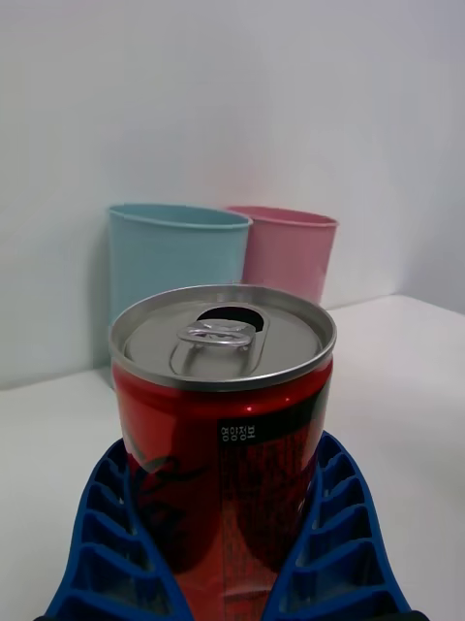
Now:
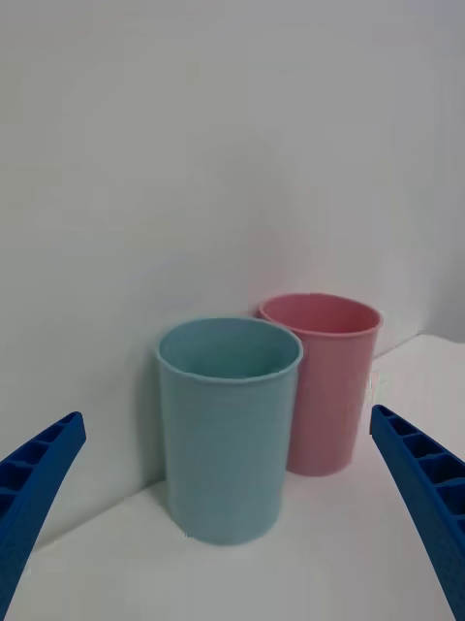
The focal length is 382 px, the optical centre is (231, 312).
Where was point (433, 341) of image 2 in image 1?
[406, 299]
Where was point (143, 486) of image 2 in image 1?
[93, 366]
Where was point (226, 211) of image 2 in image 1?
[194, 97]
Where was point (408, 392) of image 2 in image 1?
[371, 330]
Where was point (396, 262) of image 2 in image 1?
[373, 207]
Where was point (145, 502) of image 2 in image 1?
[91, 377]
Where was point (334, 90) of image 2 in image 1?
[315, 1]
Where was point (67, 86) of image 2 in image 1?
out of view
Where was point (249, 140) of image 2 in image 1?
[222, 29]
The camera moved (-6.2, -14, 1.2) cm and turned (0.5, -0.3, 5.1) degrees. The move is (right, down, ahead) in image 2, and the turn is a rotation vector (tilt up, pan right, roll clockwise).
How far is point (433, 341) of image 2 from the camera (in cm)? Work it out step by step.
In image 1: (406, 299)
Lens distortion: small
Without the rotation = (406, 299) rotated by (-0.5, 0.3, -5.1) degrees = (407, 287)
Disparity in y = 287 − 341 = -54 px
Pixels from centre = 287 − 312 = -25 px
Depth = (focal length × move down − pixels from centre × move ahead) ÷ disparity = (382 × (-14) − (-25) × 1.2) ÷ (-54) = (-5348 − (-30)) ÷ (-54) = -5318 ÷ (-54) = 98.5 cm
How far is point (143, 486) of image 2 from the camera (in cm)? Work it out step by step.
In image 1: (93, 366)
Lens distortion: small
Without the rotation = (93, 366) rotated by (-0.5, 0.3, -5.1) degrees = (101, 381)
Disparity in y = 381 − 486 = -105 px
Pixels from centre = 381 − 312 = 69 px
Depth = (focal length × move down − pixels from centre × move ahead) ÷ disparity = (382 × (-14) − 69 × 1.2) ÷ (-105) = (-5348 − 82.8) ÷ (-105) = -5430.8 ÷ (-105) = 51.7 cm
